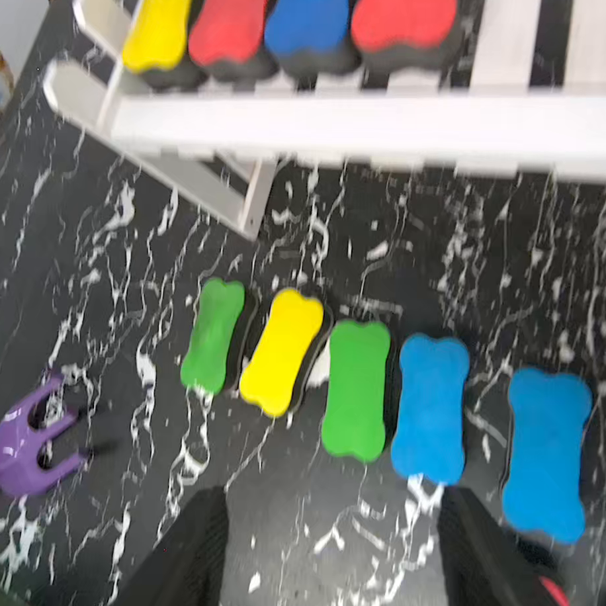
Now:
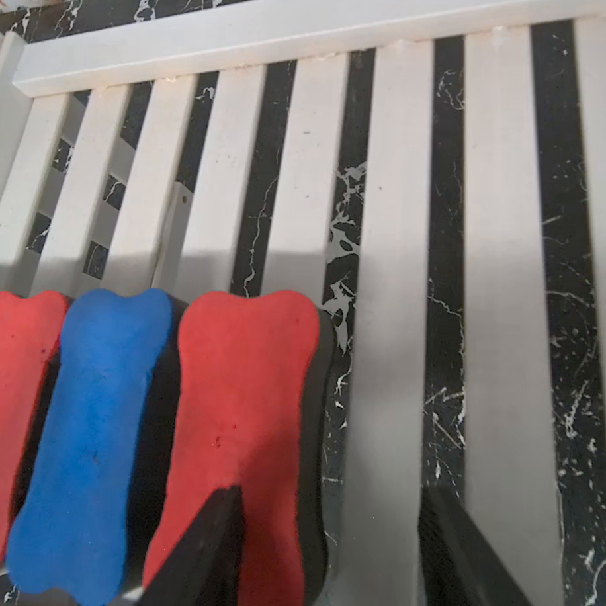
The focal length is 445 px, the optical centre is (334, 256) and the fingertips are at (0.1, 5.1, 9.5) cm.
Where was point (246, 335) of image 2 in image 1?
out of view
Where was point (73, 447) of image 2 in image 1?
out of view
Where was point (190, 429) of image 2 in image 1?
out of view
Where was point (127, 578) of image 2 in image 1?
[347, 27]
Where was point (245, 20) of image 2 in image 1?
out of view
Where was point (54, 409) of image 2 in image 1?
out of view
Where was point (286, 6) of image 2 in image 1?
out of view
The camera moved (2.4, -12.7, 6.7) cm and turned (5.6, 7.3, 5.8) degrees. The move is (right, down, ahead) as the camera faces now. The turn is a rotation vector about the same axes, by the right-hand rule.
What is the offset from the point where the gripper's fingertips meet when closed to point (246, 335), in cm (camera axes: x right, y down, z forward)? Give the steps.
In image 1: out of view, so can't triangulate
Depth by eye ≈ 10.7 cm
Right of the camera = (x - centre x) × depth / focal length = (246 - 334) × 10.7 / 445 = -2.1 cm
Down from the camera = (y - centre y) × depth / focal length = (335 - 256) × 10.7 / 445 = 1.9 cm
Offset = (right, down, depth) - fingertips = (-2.1, 1.9, 10.7) - (0.1, 5.1, 9.5) = (-2.2, -3.2, 1.2) cm
Would the fingertips close on that exact spot? no
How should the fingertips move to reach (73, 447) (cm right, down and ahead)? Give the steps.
In image 1: out of view, so can't triangulate
Depth by eye ≈ 11.2 cm
Right of the camera ≈ -6.5 cm
Down from the camera ≈ 4.5 cm
Offset = (right, down, depth) - fingertips = (-6.5, 4.5, 11.2) - (0.1, 5.1, 9.5) = (-6.6, -0.6, 1.7) cm
Would the fingertips close on that exact spot? no
